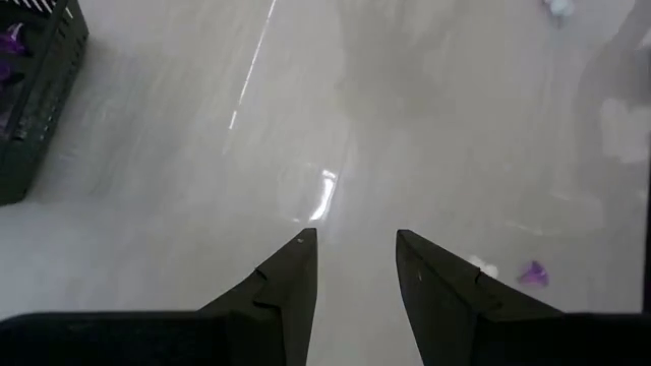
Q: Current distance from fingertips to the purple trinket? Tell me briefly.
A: The purple trinket lies roughly 25.4 centimetres from the fingertips.
